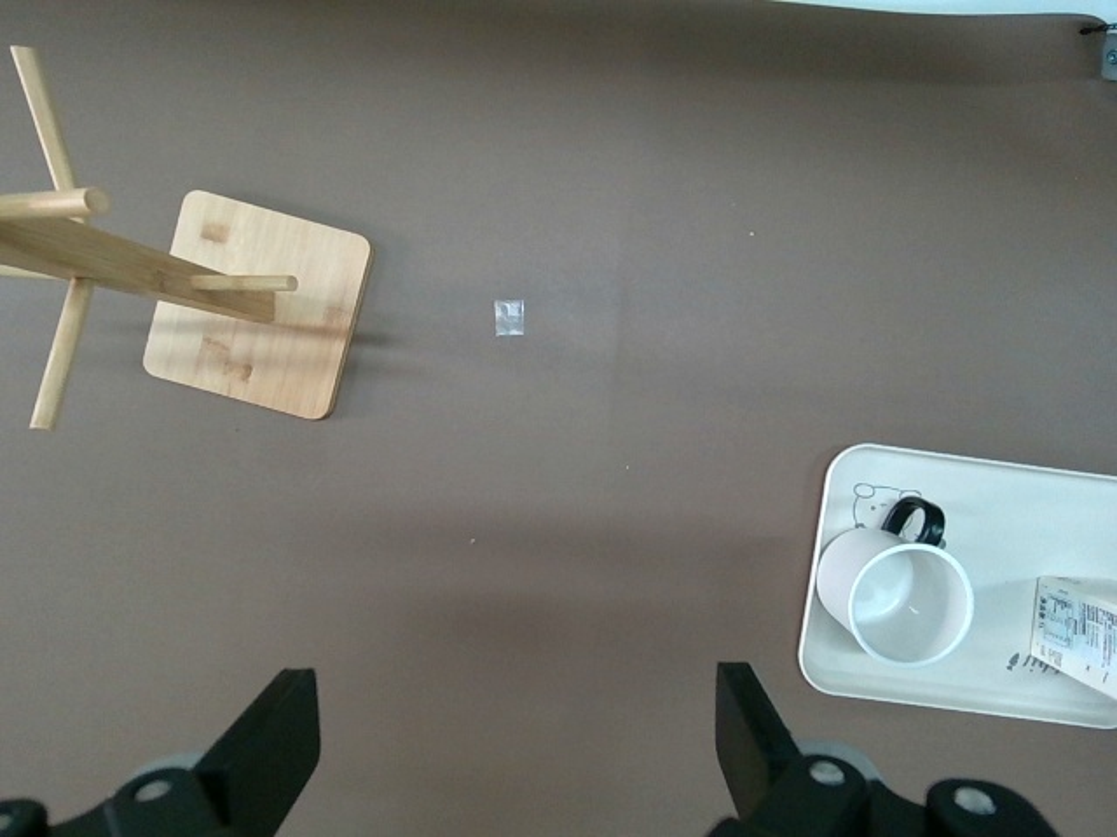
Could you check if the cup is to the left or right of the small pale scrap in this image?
right
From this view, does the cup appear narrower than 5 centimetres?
no
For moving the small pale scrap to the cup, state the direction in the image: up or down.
down
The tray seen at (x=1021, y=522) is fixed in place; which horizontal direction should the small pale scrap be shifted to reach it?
right
